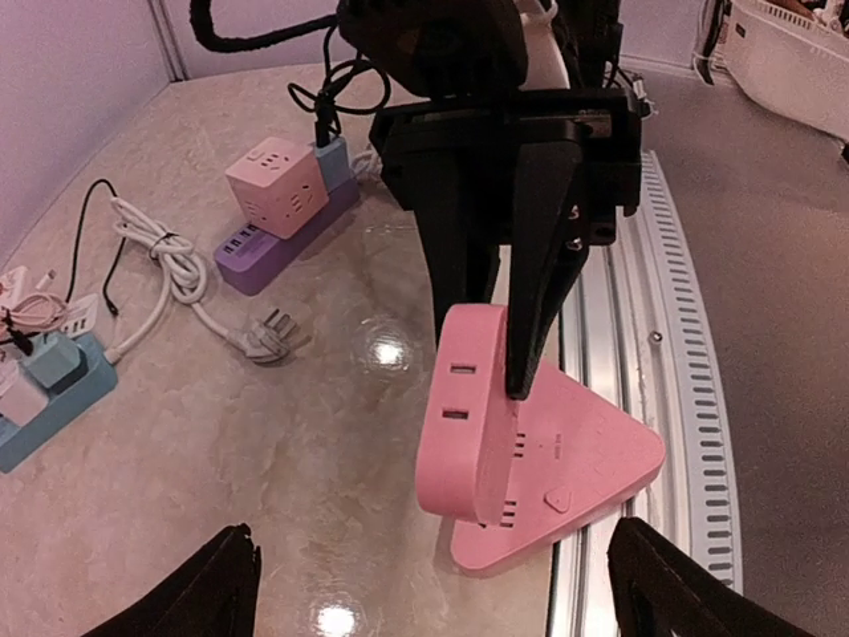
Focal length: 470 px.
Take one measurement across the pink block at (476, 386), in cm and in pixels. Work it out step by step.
Real span ≈ 6.0 cm
Endpoints: (454, 518), (490, 306)
Span in the image = √((490 - 454)² + (518 - 306)²) = 215 px
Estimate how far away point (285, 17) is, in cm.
72.3
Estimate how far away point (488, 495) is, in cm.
12.7
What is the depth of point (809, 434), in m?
0.271
